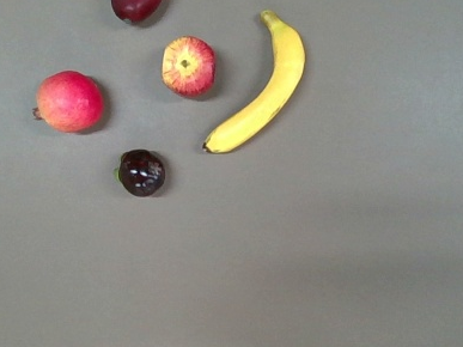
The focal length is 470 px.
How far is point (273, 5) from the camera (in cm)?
59.5
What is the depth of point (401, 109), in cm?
60.6
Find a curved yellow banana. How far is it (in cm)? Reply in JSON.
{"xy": [237, 129], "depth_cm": 58.5}
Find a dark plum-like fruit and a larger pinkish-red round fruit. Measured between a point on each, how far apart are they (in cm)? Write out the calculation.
Dark plum-like fruit: at (141, 168), depth ≈ 58.5 cm
Larger pinkish-red round fruit: at (69, 99), depth ≈ 56.0 cm
Difference in the image plane ≈ 11.6 cm
Depth difference = 58.5 - 56.0 = 2.5 cm
Total distance = √(difference in the image plane² + depth difference²) = √(11.6² + 2.5²) = 11.9 cm
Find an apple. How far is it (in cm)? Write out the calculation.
Position in the image: (189, 58)
Edge pixels: (188, 36), (188, 97)
Span in pixels = 97 - 36 = 61 px
Real span ≈ 7.0 cm
Distance from the camera = focal length · real span / span in pixels = 470 · 7.0 / 61 = 53.9 cm
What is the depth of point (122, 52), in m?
0.612
